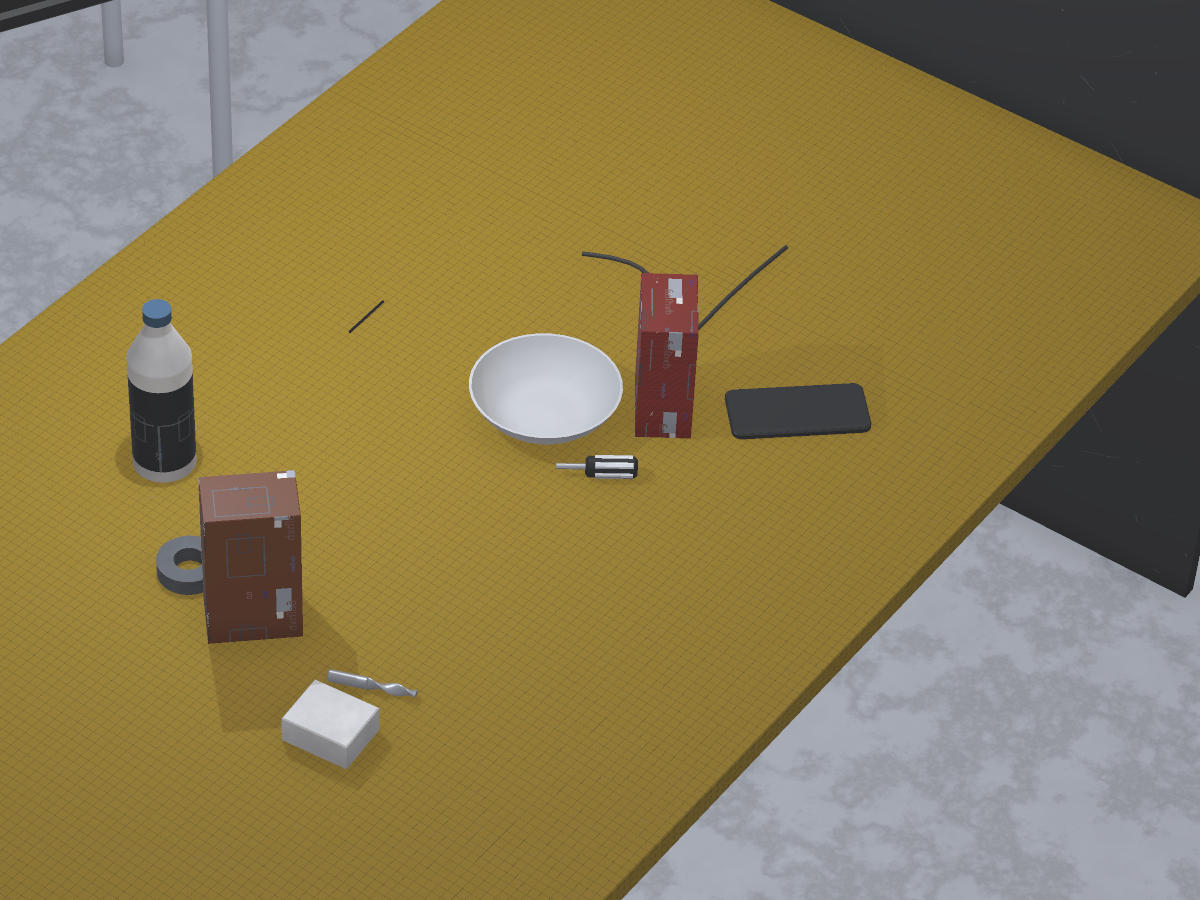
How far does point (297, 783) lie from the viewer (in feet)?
12.848

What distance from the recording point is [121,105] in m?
5.645

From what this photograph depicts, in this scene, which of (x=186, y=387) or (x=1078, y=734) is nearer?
(x=186, y=387)

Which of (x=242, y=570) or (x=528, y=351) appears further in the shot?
(x=528, y=351)

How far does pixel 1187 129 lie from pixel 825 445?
0.630m

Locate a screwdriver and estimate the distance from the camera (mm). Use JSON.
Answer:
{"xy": [606, 466], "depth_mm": 4227}

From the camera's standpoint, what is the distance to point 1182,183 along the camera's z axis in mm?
4624

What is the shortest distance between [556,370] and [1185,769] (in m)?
1.003

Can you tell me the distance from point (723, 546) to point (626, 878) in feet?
1.536

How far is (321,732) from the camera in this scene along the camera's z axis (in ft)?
12.864

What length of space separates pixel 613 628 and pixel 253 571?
0.381m

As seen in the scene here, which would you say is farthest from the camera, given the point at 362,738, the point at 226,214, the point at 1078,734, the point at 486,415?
the point at 1078,734

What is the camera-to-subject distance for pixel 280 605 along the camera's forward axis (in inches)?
158.41

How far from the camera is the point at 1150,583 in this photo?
5.031m

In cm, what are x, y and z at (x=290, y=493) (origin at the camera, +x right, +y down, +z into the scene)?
(-30.9, 4.3, 396.1)

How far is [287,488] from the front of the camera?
13.013ft

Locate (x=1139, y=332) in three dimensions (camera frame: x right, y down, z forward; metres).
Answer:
(0.605, -0.132, 4.449)

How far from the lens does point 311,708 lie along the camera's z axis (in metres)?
3.943
